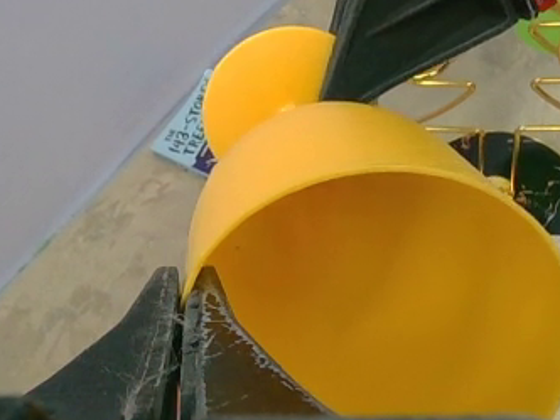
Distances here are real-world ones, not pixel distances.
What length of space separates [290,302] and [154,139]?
656mm

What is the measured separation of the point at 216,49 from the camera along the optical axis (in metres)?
0.88

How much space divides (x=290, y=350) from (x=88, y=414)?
116 mm

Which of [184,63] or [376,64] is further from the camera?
[184,63]

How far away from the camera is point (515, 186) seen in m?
0.66

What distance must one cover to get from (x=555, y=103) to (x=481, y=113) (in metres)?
0.07

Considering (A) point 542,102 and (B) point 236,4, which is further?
(B) point 236,4

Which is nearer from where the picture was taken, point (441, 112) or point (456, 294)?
point (456, 294)

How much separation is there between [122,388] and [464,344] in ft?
0.36

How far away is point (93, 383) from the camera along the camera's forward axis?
0.08m

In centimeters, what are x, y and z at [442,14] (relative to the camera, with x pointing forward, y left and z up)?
(26.2, -6.4, 7.8)

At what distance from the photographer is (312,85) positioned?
0.27 m

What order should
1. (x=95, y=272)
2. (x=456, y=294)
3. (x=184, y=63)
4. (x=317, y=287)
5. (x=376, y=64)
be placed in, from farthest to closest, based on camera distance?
(x=184, y=63) → (x=95, y=272) → (x=376, y=64) → (x=317, y=287) → (x=456, y=294)

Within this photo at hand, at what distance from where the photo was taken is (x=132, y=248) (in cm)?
73.3

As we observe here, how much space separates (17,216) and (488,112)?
1.777 feet

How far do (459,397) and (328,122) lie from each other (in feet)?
0.24

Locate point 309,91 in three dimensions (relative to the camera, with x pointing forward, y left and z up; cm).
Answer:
(27.2, -1.2, 4.9)

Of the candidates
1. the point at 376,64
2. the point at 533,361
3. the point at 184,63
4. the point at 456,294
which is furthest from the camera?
the point at 184,63

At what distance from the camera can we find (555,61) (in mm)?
763

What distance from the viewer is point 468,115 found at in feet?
2.45

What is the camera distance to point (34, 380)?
667 mm

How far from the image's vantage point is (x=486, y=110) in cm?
74.4

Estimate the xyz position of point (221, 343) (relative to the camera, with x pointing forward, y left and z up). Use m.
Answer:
(0.099, 0.009, -0.020)
